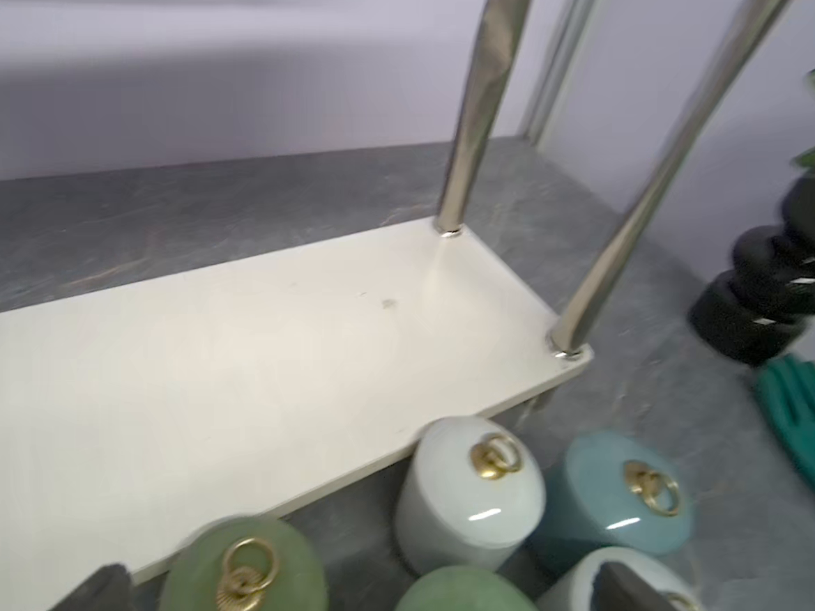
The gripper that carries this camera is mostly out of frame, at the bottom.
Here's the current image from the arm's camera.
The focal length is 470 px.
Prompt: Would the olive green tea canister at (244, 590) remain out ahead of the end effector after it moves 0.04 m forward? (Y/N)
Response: Y

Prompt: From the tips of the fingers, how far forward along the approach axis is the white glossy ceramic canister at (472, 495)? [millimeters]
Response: 125

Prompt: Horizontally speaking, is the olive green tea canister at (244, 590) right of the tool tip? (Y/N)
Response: N

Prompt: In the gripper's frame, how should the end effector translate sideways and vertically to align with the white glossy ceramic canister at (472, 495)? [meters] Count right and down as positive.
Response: [0.066, 0.102]

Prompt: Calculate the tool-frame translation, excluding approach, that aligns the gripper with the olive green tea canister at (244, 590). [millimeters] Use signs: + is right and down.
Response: [-46, 102]

